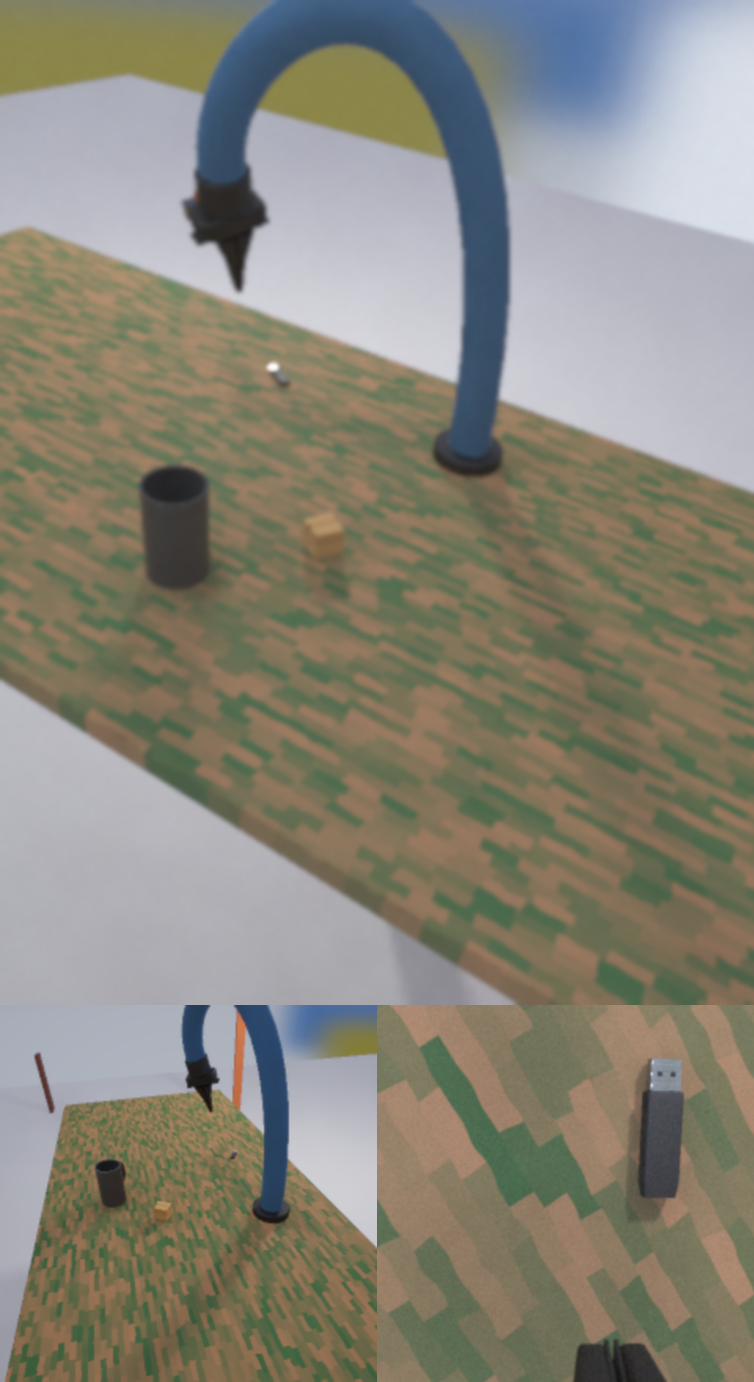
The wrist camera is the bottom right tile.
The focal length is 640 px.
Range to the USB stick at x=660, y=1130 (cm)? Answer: 23.9 cm
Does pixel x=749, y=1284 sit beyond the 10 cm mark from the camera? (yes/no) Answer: yes
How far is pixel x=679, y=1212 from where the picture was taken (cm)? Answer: 25.5 cm
